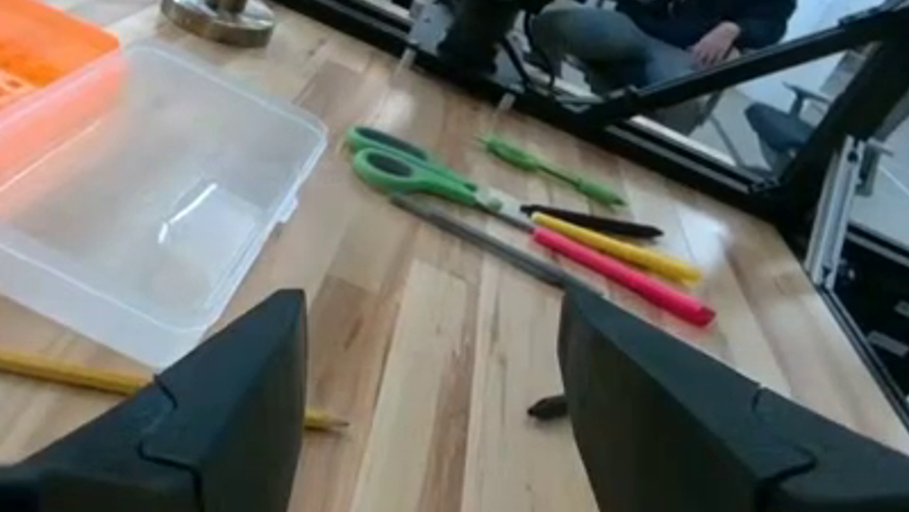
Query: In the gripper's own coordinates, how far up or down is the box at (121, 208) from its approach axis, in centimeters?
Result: down by 7.4
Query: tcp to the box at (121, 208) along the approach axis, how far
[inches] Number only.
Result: 9.9
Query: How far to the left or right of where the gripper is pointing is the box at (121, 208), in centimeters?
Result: left by 14.0
